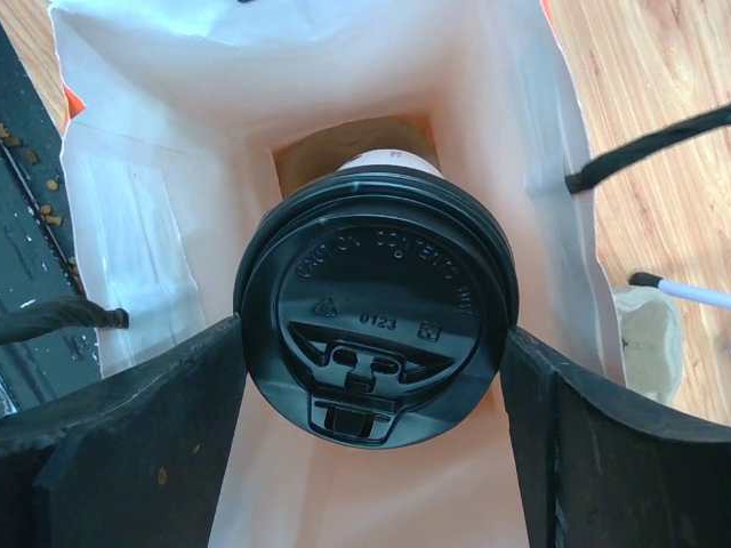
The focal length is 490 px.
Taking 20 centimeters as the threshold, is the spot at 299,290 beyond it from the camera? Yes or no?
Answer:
No.
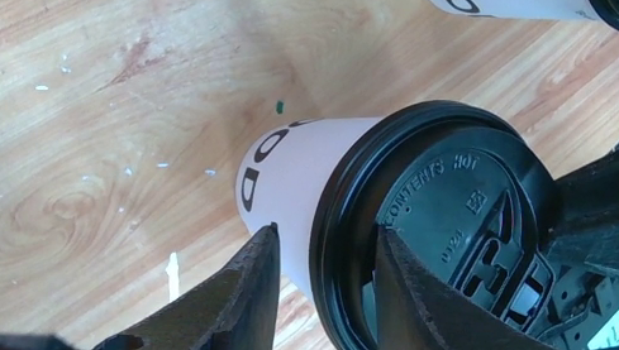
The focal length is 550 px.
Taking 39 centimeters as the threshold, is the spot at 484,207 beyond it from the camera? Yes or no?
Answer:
No.
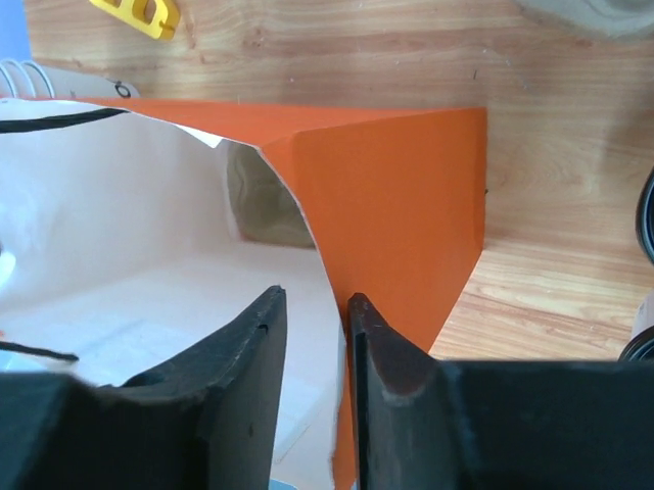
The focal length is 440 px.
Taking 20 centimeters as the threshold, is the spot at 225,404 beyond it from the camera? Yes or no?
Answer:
No.
